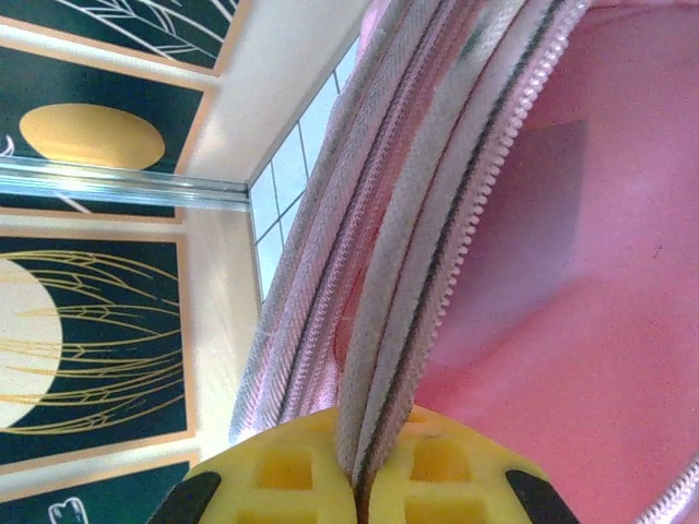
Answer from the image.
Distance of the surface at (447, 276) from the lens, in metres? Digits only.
0.064
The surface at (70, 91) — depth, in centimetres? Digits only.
53.1
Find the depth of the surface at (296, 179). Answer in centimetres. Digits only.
58.3
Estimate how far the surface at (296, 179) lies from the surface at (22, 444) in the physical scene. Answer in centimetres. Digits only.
49.4
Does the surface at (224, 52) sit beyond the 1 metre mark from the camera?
no
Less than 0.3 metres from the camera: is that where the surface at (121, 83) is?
no
